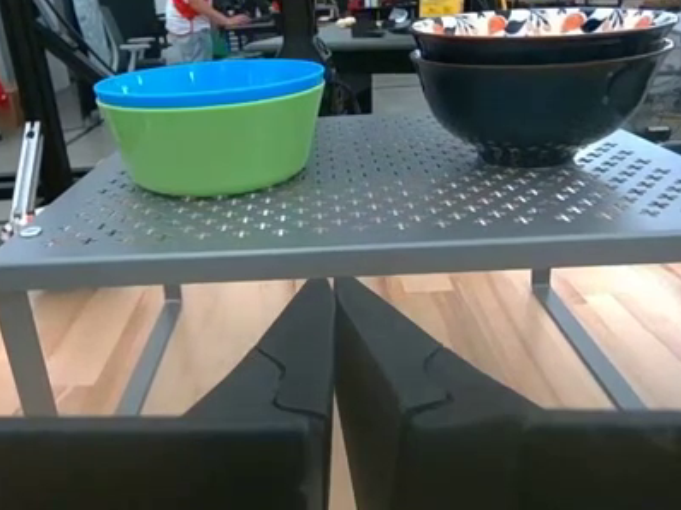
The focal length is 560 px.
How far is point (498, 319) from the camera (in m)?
0.422
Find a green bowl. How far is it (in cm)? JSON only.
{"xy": [218, 134], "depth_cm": 24.3}
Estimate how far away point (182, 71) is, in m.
0.337
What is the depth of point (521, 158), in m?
0.266
